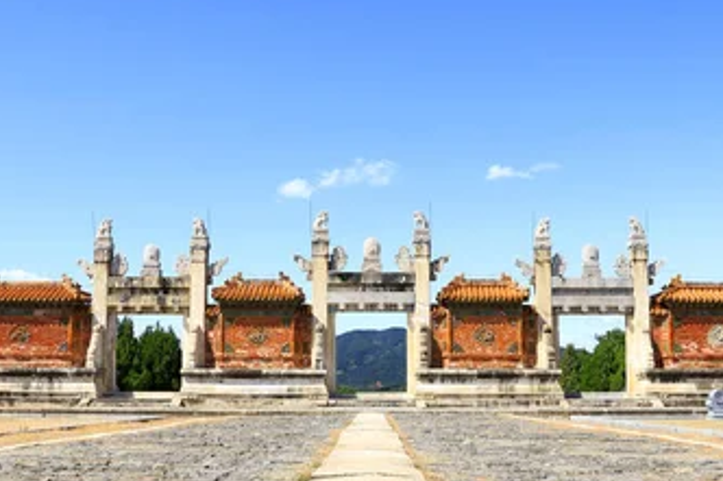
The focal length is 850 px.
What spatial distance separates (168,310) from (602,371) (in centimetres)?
3187

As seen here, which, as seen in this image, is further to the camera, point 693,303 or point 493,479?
point 693,303

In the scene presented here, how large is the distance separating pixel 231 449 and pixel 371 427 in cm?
412

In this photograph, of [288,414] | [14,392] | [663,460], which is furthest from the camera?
[14,392]

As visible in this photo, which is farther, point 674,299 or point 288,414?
point 674,299

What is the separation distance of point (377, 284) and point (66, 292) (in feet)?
41.2

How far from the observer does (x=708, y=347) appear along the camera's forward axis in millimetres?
32712

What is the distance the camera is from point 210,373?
32.6 metres

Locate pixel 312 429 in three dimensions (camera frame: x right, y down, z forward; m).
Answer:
(-0.93, 3.61, 15.94)

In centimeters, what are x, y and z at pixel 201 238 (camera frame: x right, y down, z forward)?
(-656, -5, 3499)

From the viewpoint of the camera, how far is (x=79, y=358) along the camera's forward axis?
112 feet

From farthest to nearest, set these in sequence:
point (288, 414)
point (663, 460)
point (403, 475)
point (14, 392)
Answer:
point (14, 392), point (288, 414), point (663, 460), point (403, 475)

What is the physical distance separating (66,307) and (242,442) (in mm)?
24303

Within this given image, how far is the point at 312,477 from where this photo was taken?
5949mm

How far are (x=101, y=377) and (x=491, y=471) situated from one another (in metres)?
28.5

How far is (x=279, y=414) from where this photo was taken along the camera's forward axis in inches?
1089

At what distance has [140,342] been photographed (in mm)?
52054

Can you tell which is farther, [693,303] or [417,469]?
[693,303]

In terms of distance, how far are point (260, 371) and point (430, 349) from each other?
6668mm

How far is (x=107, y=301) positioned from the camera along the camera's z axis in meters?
34.8

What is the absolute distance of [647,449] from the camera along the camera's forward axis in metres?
10.6

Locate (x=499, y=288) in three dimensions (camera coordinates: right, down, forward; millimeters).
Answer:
(5539, 1949, 33878)

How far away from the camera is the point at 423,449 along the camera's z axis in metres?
10.6
